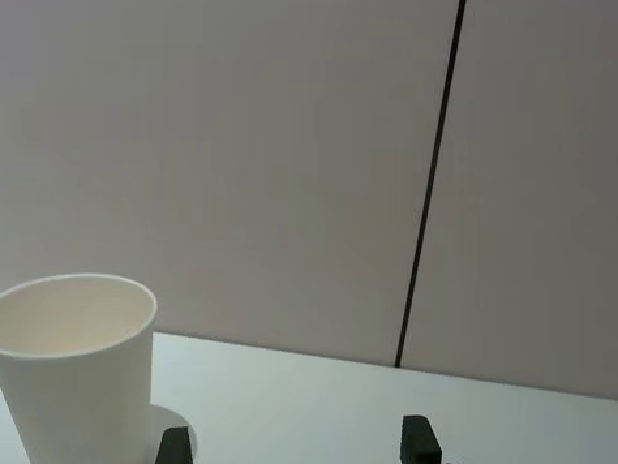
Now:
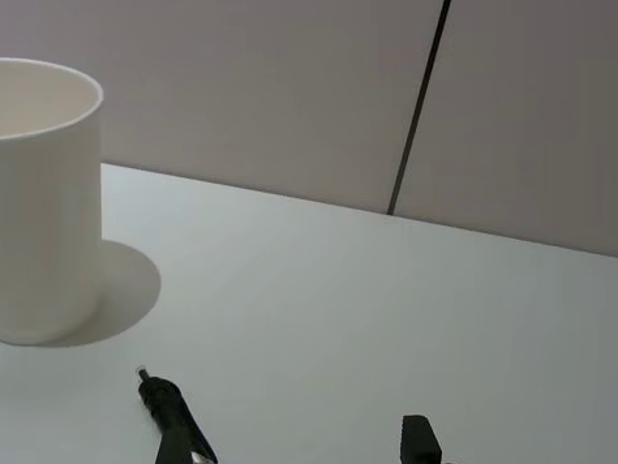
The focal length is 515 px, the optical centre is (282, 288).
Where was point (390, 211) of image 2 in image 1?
[397, 364]
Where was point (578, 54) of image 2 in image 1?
[538, 236]
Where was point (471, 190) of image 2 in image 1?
[467, 345]
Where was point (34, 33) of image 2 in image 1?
[94, 233]
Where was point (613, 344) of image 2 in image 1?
out of view
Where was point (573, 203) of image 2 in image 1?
[559, 353]
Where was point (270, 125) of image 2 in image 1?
[288, 297]
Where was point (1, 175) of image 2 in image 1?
[81, 378]
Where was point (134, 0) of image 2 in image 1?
[175, 208]
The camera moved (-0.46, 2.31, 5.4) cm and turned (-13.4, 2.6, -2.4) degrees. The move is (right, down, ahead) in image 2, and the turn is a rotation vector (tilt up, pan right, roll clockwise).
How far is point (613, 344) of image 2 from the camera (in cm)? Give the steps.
In image 1: out of view, so can't triangulate
Depth ≈ 30.0 cm
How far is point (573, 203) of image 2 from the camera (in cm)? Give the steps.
In image 1: (559, 353)
Lens distortion: small
Corrected for the turn = (559, 353) rotated by (13.4, -2.6, 2.4) degrees = (528, 243)
Disparity in x = 528 - 573 = -45 px
Pixels from centre = 528 - 282 = 246 px
Depth = (focal length × move right - pixels from centre × move ahead) / disparity = (515 × (-0.46) - 246 × 5.4) / (-45) = (-236.9 - 1328.4) / (-45) = -1565.3 / (-45) = 34.8 cm
